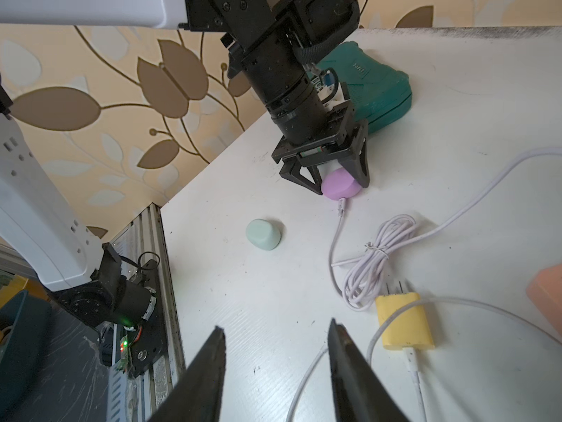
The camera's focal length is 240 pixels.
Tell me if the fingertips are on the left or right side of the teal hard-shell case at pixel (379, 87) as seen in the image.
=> left
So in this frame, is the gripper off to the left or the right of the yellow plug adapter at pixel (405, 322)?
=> left
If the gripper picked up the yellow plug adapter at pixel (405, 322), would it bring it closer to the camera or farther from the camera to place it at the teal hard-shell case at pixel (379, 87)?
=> farther
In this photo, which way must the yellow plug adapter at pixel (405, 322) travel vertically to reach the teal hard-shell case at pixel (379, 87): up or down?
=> up
